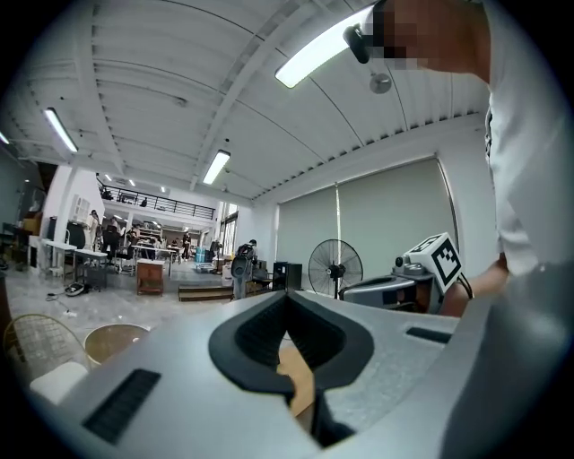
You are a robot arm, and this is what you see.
- In terms of distance from the camera, by what margin does the point at (317, 200) exceed the point at (239, 111) (m)? Answer in a sentence.
- The gap is 1.42 metres.
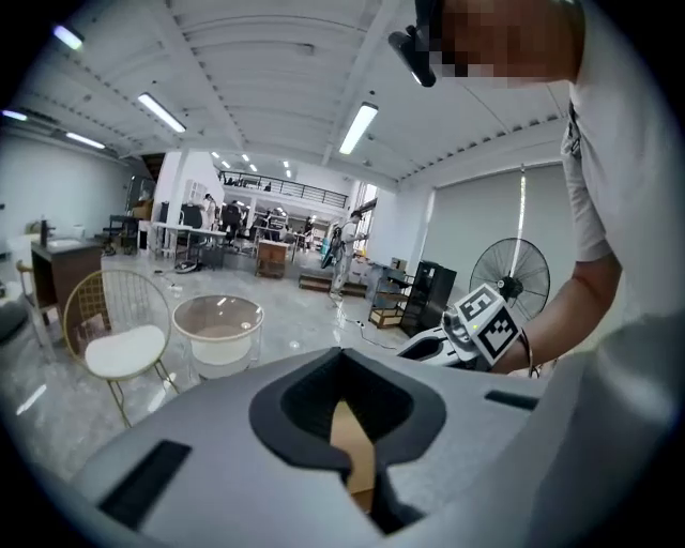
- In terms of distance from the camera, by what margin does the point at (314, 191) exceed the point at (261, 334) (m)? Answer in a sentence.
- The gap is 3.83 metres.
